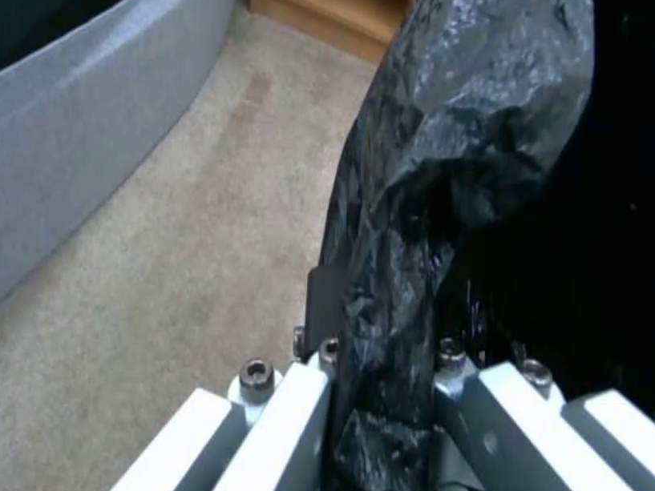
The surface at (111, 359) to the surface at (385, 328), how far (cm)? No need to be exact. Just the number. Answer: 49
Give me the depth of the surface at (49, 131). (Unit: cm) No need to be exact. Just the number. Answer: 47
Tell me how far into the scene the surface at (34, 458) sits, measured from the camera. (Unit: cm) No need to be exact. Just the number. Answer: 41
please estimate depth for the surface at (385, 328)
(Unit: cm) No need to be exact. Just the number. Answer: 9
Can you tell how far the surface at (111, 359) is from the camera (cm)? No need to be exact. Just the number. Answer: 48
